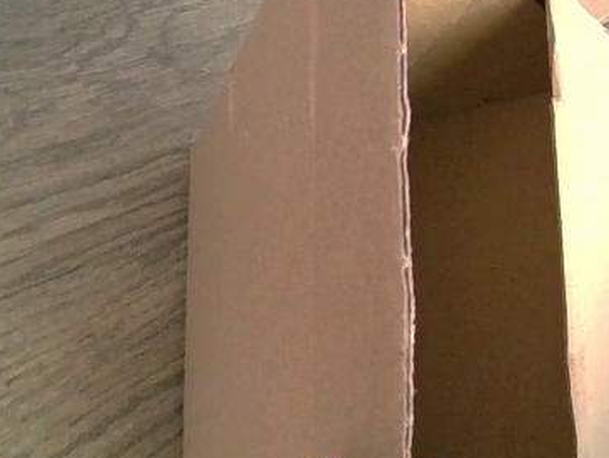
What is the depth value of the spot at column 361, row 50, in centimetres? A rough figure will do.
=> Its depth is about 11 centimeters.
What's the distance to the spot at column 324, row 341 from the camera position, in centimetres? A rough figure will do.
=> Around 12 centimeters.
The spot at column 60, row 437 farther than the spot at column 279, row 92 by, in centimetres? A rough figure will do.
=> The spot at column 60, row 437 sits 10 centimeters further back.
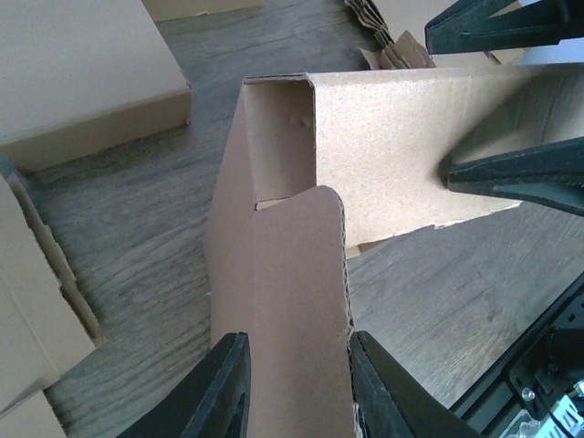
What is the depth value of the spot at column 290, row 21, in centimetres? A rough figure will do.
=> Its depth is about 53 centimeters.
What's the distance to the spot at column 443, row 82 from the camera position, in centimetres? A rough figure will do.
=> Around 13 centimeters.
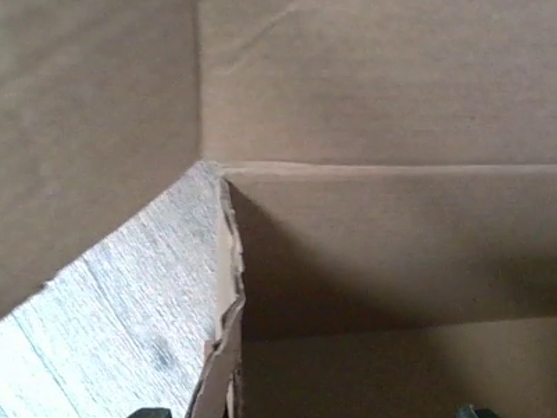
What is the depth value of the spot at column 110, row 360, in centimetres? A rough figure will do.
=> Its depth is about 26 centimeters.
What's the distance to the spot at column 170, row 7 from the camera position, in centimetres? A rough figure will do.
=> Around 6 centimeters.
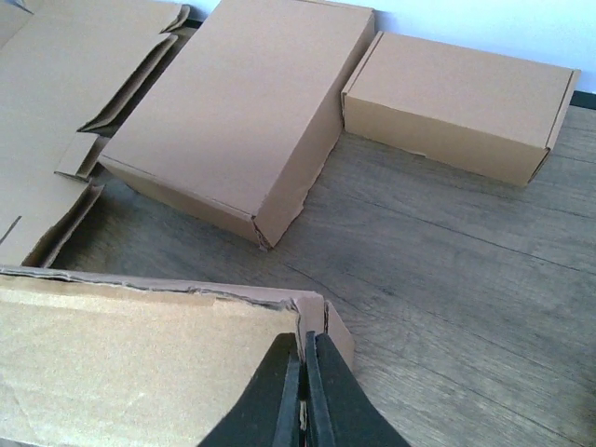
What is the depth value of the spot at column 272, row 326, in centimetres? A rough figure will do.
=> Its depth is about 12 centimeters.
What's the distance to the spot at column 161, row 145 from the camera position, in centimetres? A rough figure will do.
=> Around 34 centimeters.
